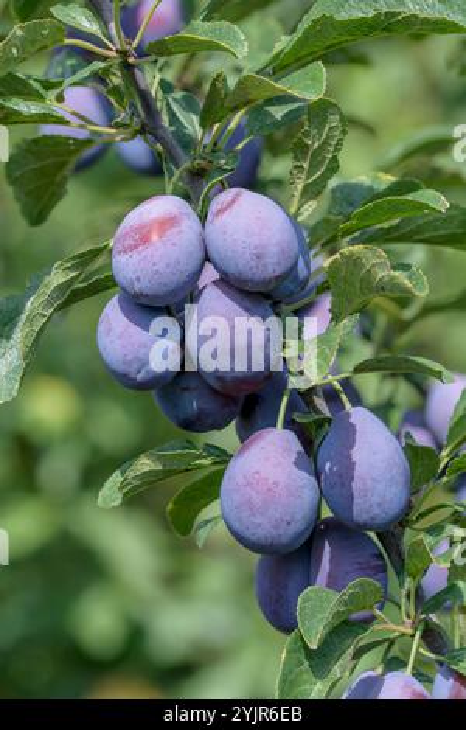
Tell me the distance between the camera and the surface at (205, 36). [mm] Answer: Approx. 741mm
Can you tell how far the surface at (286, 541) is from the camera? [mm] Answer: Approx. 733mm
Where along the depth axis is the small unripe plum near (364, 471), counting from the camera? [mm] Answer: Approx. 732mm
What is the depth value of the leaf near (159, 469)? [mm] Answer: Approx. 755mm
